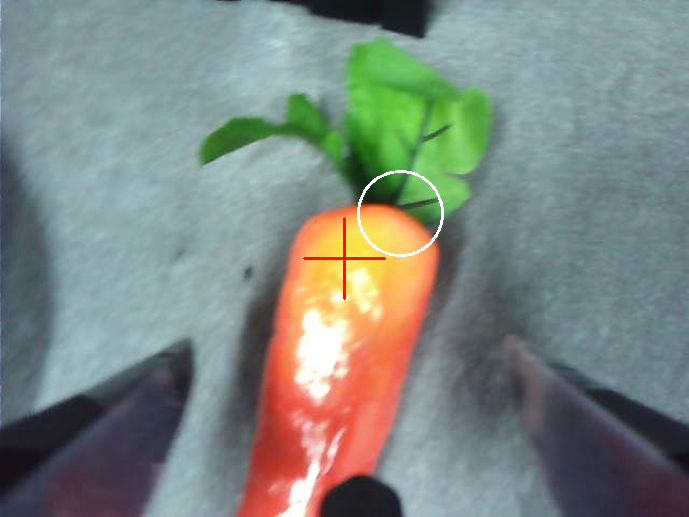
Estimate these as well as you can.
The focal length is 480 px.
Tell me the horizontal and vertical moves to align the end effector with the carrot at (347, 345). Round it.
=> left 0 cm; up 1 cm
